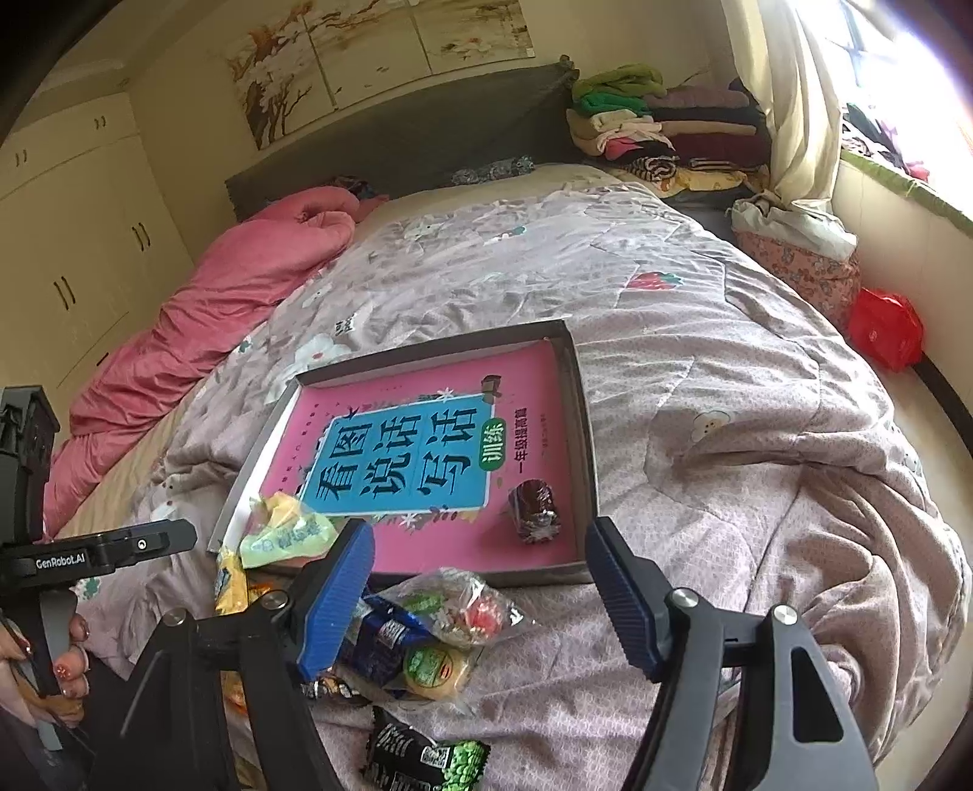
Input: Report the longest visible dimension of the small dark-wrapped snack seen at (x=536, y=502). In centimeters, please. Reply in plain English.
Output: Roughly 3.8 cm at its longest.
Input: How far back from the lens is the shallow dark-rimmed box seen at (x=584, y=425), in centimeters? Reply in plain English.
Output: It's roughly 24.8 cm from the lens.
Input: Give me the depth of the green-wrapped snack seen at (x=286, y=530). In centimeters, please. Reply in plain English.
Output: Roughly 25.0 cm.
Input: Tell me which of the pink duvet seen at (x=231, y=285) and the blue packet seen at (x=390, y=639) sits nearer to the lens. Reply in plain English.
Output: Pretty sure it's the blue packet.
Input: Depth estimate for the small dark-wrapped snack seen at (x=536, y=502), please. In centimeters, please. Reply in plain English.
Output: It's 20.6 cm away.
